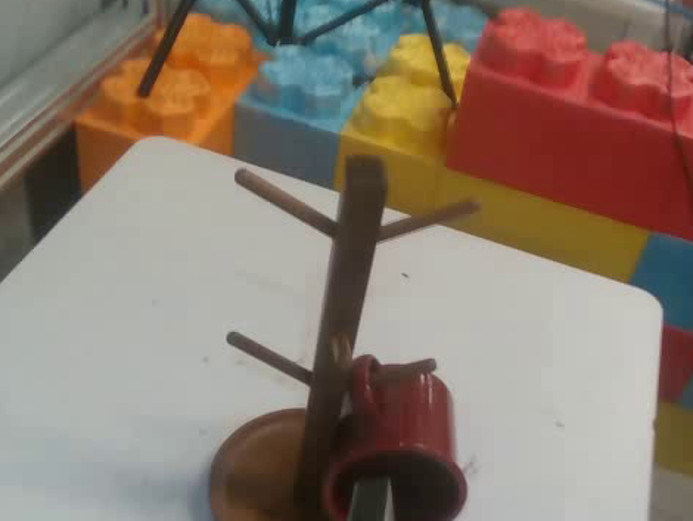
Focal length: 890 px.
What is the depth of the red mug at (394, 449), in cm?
60.3
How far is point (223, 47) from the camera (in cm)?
124.5
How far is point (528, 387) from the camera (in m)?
0.825
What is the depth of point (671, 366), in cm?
136.2
